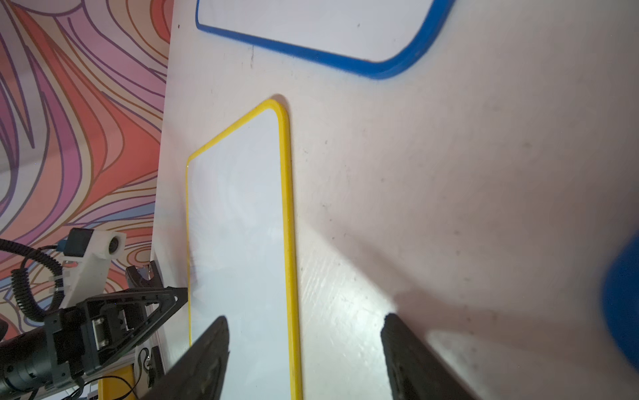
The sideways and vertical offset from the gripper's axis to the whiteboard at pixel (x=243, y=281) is 6 cm to the left and 6 cm down.
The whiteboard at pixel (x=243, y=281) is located 11 cm from the end effector's fingertips.
